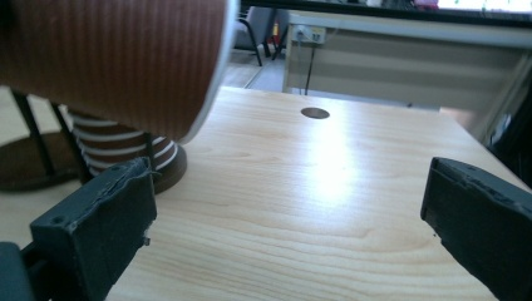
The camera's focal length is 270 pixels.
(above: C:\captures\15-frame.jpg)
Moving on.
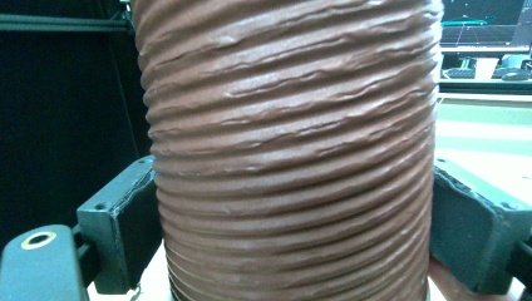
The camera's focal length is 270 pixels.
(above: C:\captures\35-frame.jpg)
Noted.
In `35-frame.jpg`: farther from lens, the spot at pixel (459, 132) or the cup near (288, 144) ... the spot at pixel (459, 132)
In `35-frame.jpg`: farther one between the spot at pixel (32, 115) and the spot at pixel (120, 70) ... the spot at pixel (120, 70)
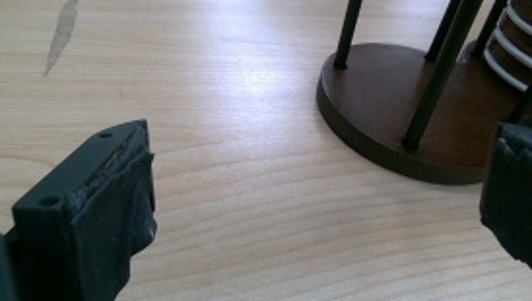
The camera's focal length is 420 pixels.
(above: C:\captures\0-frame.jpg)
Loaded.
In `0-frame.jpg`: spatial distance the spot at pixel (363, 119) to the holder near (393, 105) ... 2 cm
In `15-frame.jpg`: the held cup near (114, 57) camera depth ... 10 cm
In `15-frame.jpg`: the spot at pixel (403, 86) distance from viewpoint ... 152 cm
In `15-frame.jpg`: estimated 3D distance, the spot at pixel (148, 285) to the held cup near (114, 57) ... 16 cm
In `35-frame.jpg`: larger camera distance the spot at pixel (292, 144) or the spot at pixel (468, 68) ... the spot at pixel (468, 68)
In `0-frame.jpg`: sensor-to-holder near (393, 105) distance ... 21 cm
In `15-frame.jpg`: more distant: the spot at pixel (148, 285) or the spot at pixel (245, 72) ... the spot at pixel (245, 72)
